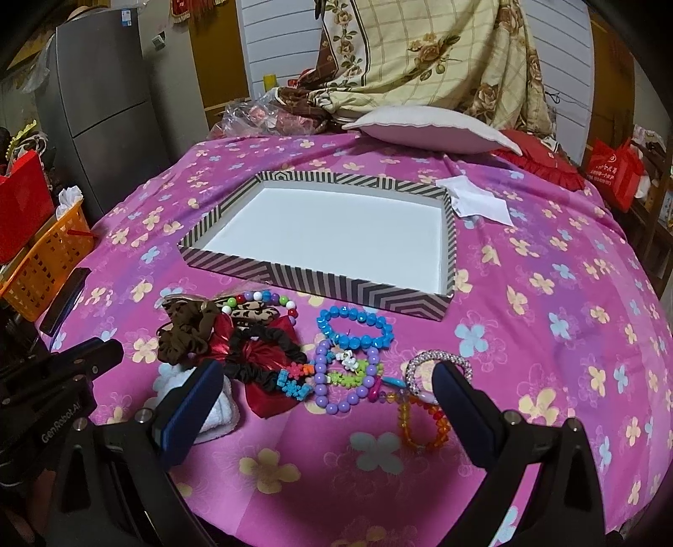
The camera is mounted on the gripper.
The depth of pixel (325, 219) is 36 centimetres.
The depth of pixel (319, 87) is 85 centimetres.
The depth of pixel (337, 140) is 65 centimetres.
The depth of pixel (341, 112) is 78 centimetres.
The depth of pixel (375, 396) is 18 centimetres.
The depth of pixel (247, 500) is 14 centimetres.
